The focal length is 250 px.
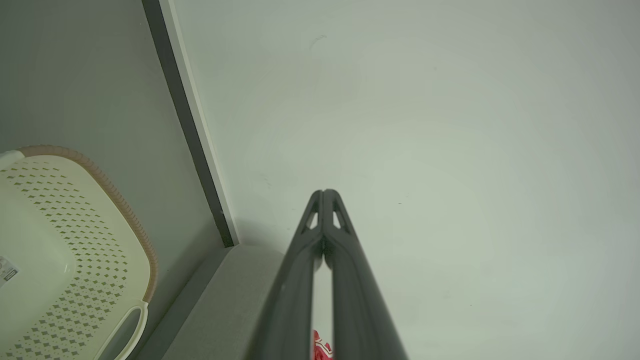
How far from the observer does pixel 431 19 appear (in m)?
0.290
